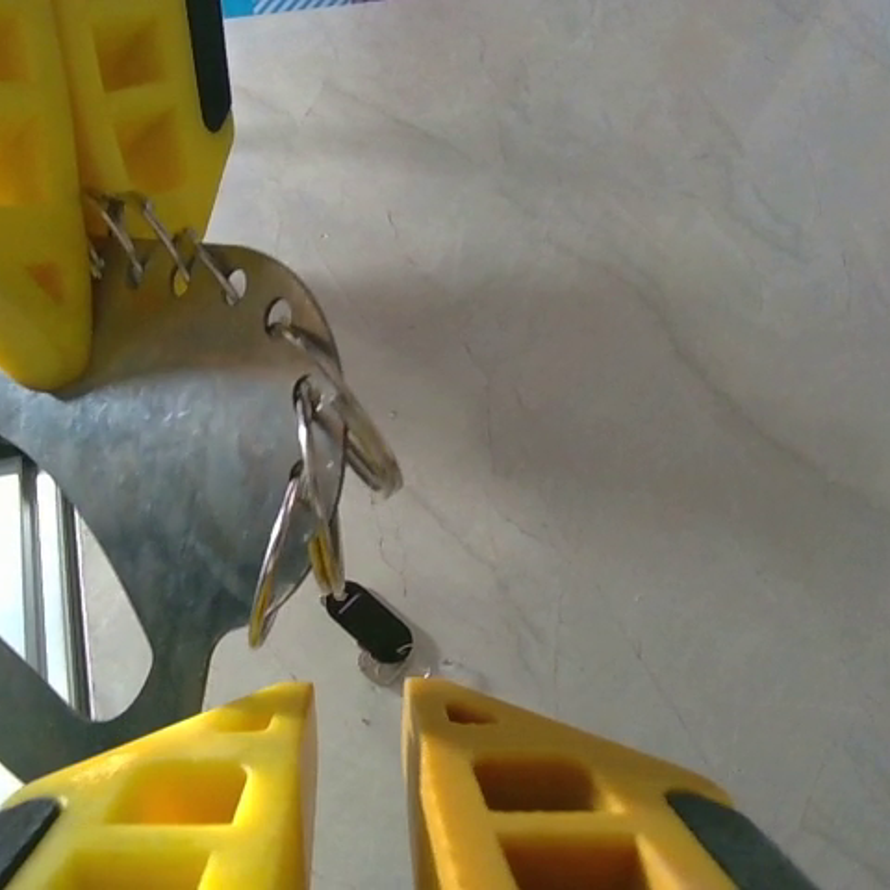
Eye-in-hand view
the key lateral offset - 0.4 inches to the right
fingertip plane to the key - 8.1 inches
